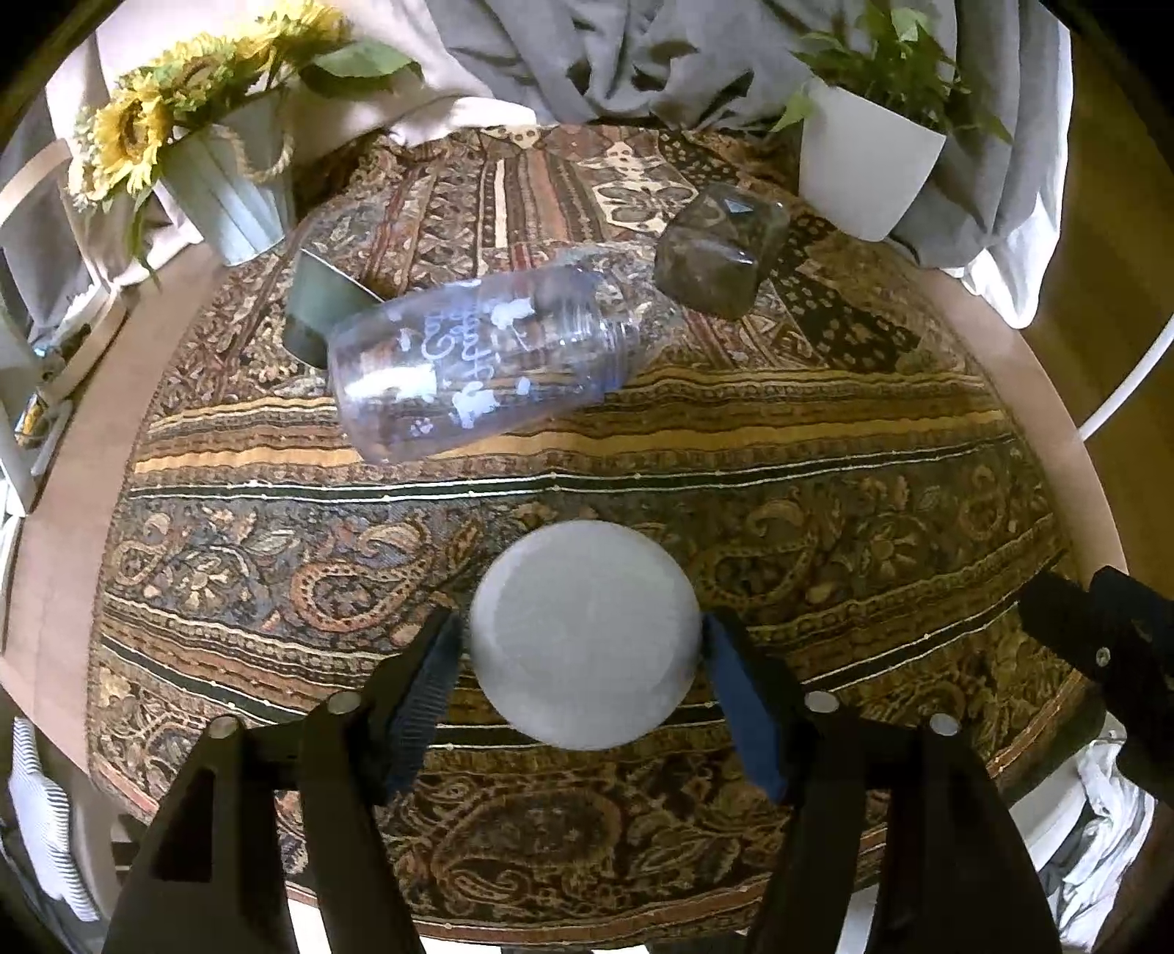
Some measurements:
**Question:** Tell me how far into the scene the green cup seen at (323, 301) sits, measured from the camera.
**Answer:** ~195 millimetres.

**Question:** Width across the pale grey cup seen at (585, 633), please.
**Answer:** ~60 millimetres.

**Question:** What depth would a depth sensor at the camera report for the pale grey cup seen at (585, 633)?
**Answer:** ~108 millimetres.

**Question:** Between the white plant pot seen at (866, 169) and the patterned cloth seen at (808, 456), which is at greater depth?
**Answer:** The white plant pot.

